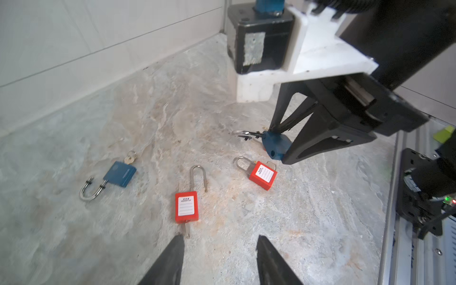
Trimming the picture from its left side, which would disappear sooner: the small blue padlock at pixel 121,172 or the red padlock at pixel 263,174?
the small blue padlock
From the camera's view, which way should the red padlock at pixel 263,174 be slid if it is meant to get closer to the small blue padlock at pixel 121,172 sideways: left or right?
left
